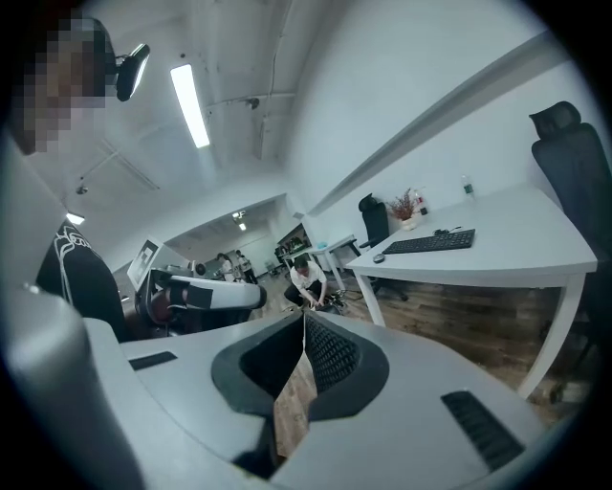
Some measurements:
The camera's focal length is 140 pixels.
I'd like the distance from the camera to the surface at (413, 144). 91.9 cm.
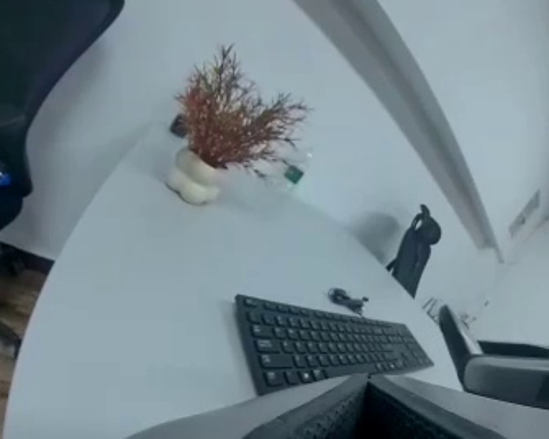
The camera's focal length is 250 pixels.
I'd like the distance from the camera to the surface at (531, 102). 96.8 cm.
